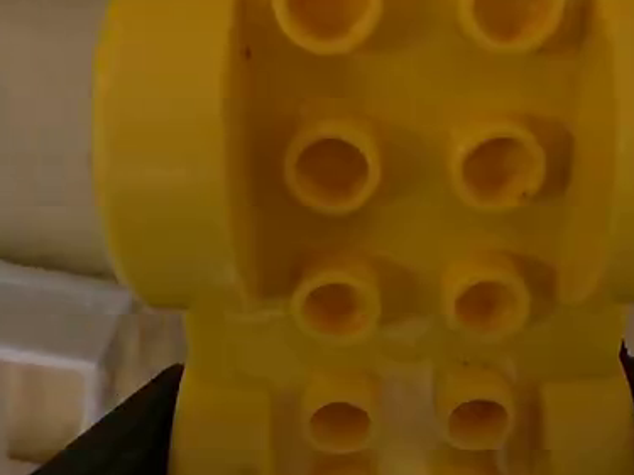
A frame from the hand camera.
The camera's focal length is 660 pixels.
move to the yellow two-stud block at pixel 409,139 in tool frame	right by 0 cm, up by 5 cm and back by 1 cm
